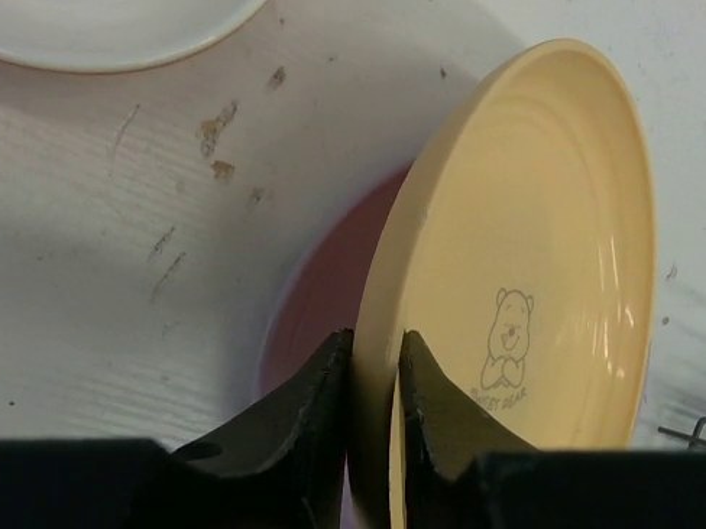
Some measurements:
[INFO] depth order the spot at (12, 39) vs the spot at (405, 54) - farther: the spot at (405, 54)
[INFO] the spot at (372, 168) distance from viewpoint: 22.1 centimetres
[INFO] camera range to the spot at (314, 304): 21.4 centimetres
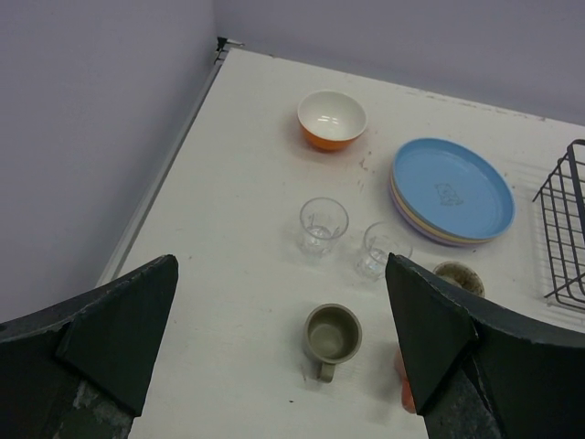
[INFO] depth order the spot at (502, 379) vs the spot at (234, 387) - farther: the spot at (234, 387)
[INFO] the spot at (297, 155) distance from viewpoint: 59.4 centimetres
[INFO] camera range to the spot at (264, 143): 60.1 centimetres
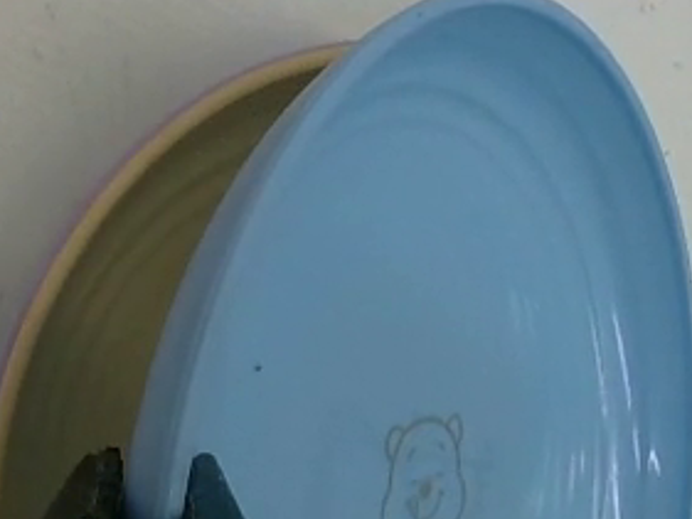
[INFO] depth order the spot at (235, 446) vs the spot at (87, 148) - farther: the spot at (87, 148)
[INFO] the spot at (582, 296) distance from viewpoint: 23.6 centimetres
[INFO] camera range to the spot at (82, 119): 20.3 centimetres
